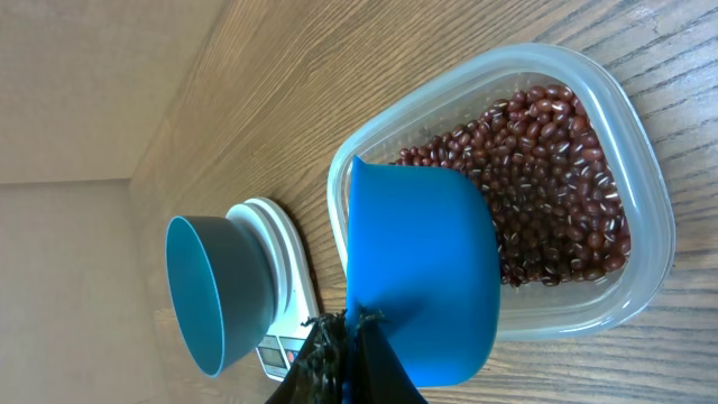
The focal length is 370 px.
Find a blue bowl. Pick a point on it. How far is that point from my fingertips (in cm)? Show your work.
Where the fingertips would meet: at (355, 333), depth: about 9.5 cm
Blue bowl: at (218, 265), depth: about 32.2 cm
Ahead = object depth - fingertip depth = 32.2 - 9.5 = 22.7 cm
Right of the fingertips: about -12.2 cm
Down from the fingertips: about 2.3 cm
Straight-line distance = sqrt(ahead^2 + right^2 + down^2) = sqrt(22.7^2 + (-12.2)^2 + 2.3^2) = 25.9 cm
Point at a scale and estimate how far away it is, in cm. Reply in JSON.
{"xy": [258, 213], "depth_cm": 38.7}
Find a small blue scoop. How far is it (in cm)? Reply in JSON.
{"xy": [422, 269], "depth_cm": 10.3}
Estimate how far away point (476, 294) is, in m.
0.104
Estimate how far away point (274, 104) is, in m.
0.402
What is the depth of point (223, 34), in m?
0.477
